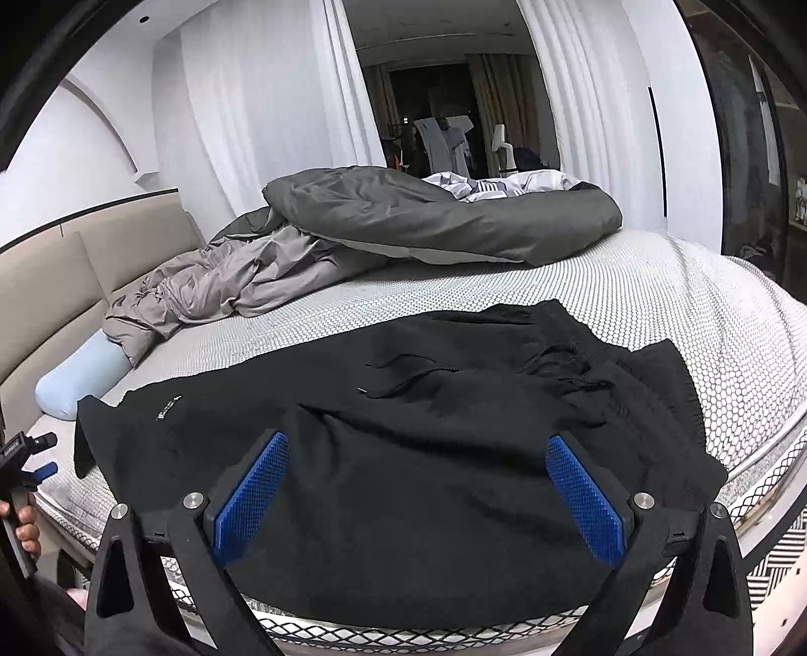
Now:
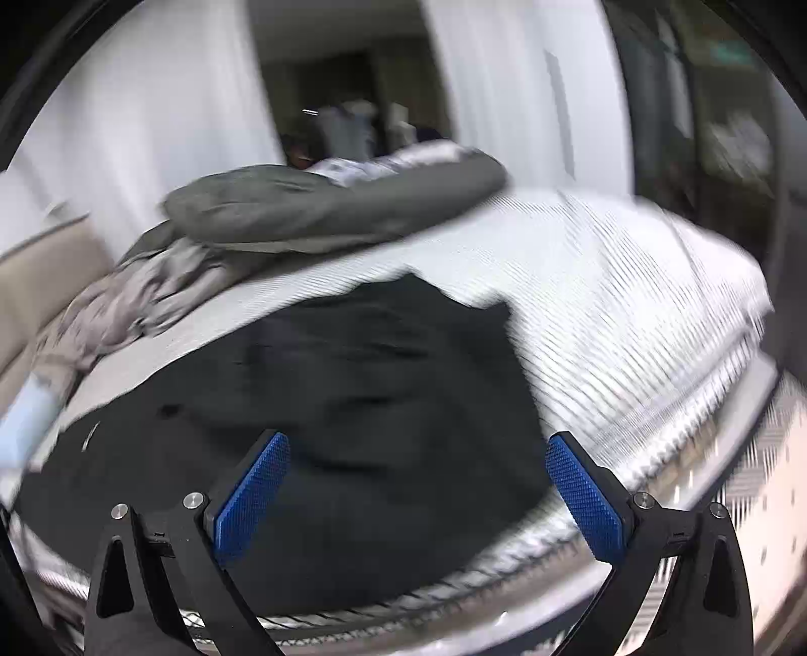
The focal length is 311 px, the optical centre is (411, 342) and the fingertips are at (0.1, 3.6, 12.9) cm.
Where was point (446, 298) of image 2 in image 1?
[591, 334]
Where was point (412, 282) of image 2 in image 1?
[557, 312]
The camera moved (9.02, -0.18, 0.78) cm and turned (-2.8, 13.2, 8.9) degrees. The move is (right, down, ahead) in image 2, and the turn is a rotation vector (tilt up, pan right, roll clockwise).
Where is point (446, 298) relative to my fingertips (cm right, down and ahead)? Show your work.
Match in image 1: (591, 334)
Lens distortion: too large to triangulate
Estimated depth: about 32.2 cm
Right of the camera = (x - centre x) * depth / focal length = (446 - 411) * 32.2 / 311 = 3.6 cm
Down from the camera = (y - centre y) * depth / focal length = (298 - 342) * 32.2 / 311 = -4.6 cm
Offset = (right, down, depth) - fingertips = (3.6, -4.6, 32.2) - (0.1, 3.6, 12.9) = (3.5, -8.2, 19.3) cm
Is that point where the fingertips would close? no
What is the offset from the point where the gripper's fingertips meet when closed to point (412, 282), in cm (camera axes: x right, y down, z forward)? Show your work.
Match in image 1: (557, 312)
Lens distortion: too large to triangulate
Estimated depth: about 36.6 cm
Right of the camera = (x - centre x) * depth / focal length = (412 - 411) * 36.6 / 311 = 0.1 cm
Down from the camera = (y - centre y) * depth / focal length = (282 - 342) * 36.6 / 311 = -7.1 cm
Offset = (right, down, depth) - fingertips = (0.1, -7.1, 36.6) - (0.1, 3.6, 12.9) = (0.0, -10.7, 23.7) cm
Is that point where the fingertips would close? no
